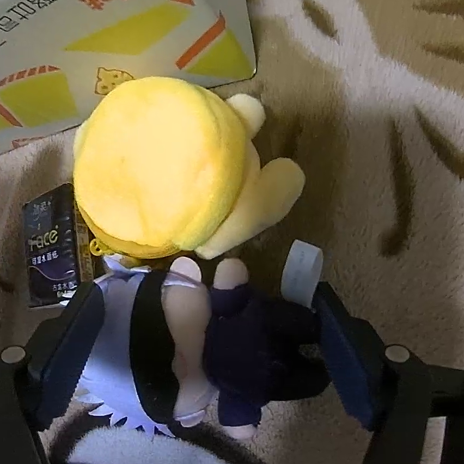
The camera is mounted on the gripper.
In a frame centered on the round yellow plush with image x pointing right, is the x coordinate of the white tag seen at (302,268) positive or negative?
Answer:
Positive
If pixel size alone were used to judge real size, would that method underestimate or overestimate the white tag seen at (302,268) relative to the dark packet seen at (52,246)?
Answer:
Overestimate
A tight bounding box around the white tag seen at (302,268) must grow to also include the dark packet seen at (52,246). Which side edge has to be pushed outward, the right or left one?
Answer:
Left
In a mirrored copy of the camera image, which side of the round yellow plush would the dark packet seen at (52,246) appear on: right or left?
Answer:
Right
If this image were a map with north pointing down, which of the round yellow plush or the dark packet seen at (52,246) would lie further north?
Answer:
The dark packet
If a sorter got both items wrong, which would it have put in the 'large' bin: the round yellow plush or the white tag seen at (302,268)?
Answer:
The white tag
